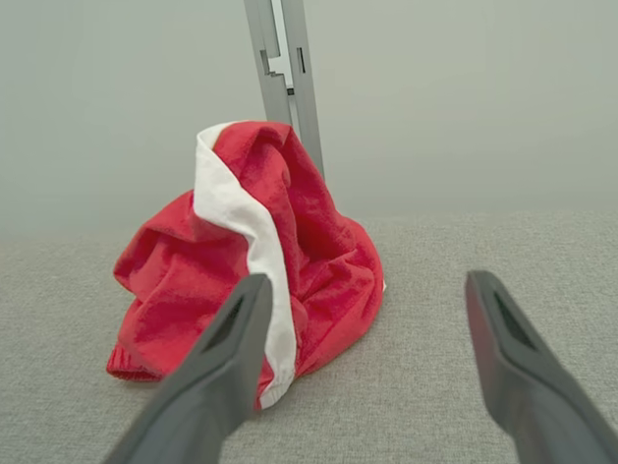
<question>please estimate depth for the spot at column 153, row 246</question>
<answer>27.3 cm</answer>
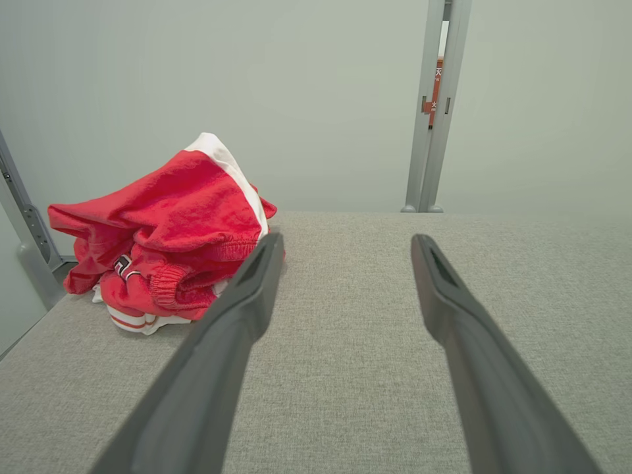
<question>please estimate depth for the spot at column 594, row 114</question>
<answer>65.3 cm</answer>
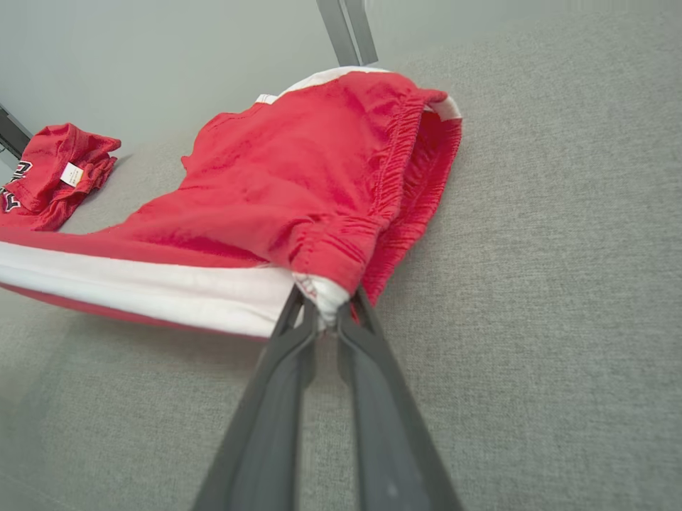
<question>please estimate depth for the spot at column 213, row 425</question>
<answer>18.7 cm</answer>
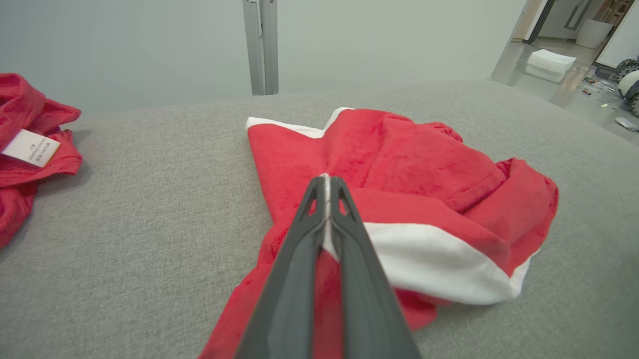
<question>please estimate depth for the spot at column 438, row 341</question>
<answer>15.0 cm</answer>
